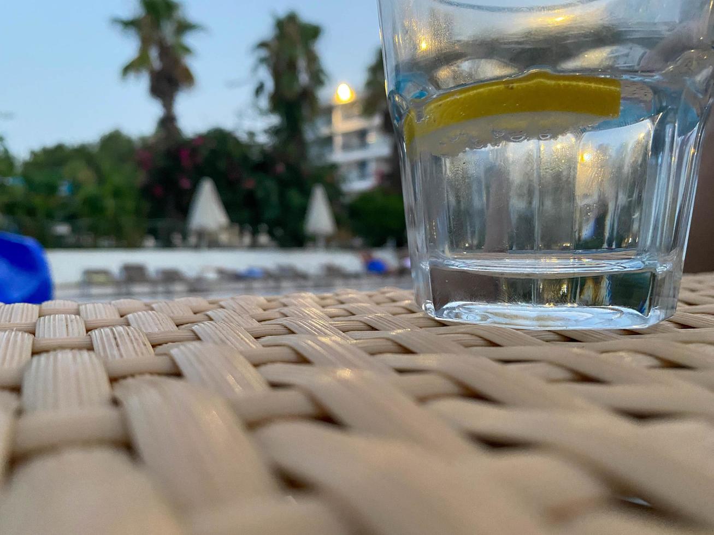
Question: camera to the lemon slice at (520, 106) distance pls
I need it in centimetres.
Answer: about 17.0 cm

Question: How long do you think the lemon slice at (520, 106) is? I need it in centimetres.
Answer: about 5.0 cm

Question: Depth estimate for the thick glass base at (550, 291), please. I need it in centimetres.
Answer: about 17.0 cm

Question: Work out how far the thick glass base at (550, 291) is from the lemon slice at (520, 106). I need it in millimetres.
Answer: about 43 mm

